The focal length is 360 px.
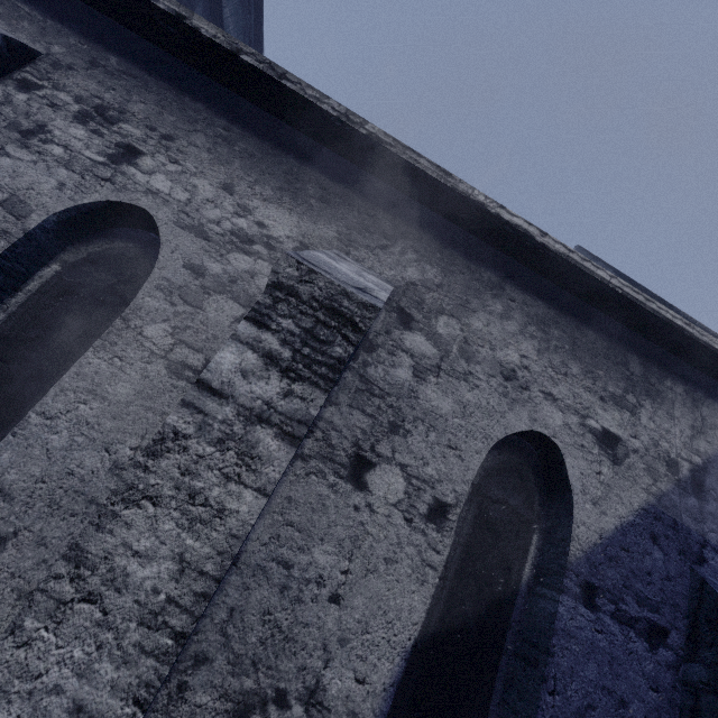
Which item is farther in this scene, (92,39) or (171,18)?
(92,39)

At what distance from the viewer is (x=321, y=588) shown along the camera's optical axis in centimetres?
258

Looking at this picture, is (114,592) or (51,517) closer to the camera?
(114,592)

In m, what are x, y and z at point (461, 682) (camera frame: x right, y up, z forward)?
(0.82, -2.59, 2.87)

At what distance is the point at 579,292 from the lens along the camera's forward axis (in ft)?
13.2

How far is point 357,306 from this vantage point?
215 centimetres

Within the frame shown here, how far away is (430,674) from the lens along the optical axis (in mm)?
2844

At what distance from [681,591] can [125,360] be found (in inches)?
201

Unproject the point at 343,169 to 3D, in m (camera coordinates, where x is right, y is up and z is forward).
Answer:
(-0.17, 2.11, 4.02)

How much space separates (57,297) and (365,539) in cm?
341

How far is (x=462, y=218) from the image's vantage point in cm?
394

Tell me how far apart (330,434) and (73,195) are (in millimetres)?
3124

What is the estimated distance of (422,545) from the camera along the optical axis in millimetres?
2826

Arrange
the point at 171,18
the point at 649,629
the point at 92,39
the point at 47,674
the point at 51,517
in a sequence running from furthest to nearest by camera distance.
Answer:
the point at 92,39 > the point at 171,18 > the point at 649,629 > the point at 51,517 > the point at 47,674

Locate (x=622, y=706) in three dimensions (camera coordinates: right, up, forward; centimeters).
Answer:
(201, -265, 274)

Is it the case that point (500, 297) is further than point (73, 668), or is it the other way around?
point (500, 297)

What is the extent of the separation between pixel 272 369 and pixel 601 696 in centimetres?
351

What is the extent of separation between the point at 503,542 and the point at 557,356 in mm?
1929

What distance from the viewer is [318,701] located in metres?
2.35

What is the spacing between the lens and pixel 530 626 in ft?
9.97

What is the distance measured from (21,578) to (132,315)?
1.89 m

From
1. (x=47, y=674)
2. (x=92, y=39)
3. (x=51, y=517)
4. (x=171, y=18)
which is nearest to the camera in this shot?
(x=47, y=674)

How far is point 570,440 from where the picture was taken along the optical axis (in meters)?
3.45
